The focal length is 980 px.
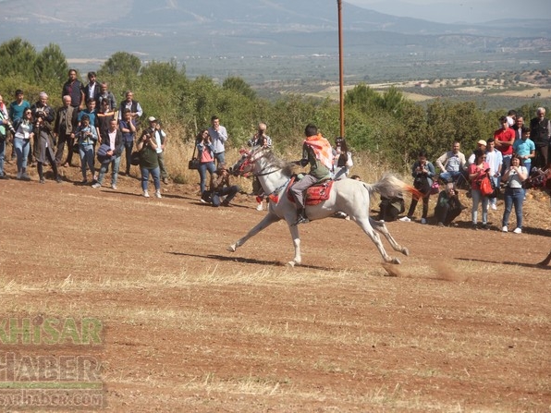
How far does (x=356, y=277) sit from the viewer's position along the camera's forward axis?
16.5 m

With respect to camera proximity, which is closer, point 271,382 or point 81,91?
point 271,382

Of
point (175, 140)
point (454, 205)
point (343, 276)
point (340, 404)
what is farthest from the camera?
point (175, 140)

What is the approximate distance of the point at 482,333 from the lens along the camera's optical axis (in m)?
12.5

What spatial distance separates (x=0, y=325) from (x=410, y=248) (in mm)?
11497

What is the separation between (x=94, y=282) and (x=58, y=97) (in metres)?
22.1

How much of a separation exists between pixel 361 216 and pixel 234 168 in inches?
104

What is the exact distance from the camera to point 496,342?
1203 centimetres

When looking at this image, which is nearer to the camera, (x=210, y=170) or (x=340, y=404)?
(x=340, y=404)

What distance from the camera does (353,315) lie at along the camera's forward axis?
521 inches

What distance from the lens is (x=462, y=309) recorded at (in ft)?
45.7

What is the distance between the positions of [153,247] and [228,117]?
67.3 ft

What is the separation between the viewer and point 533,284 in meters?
17.0

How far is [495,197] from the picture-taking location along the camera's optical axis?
2626 cm

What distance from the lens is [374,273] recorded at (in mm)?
17064

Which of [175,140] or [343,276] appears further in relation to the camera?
[175,140]

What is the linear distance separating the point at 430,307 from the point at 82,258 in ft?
21.1

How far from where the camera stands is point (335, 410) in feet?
29.7

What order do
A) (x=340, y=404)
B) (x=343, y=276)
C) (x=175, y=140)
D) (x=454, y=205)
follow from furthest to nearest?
(x=175, y=140), (x=454, y=205), (x=343, y=276), (x=340, y=404)

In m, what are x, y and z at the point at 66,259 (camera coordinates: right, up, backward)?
(-3.62, -0.91, -16.97)

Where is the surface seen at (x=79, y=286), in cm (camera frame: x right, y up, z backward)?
(-289, -119, -1452)

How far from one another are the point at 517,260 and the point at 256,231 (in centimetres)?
630

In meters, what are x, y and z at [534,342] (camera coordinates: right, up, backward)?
(3.21, -1.68, -12.20)
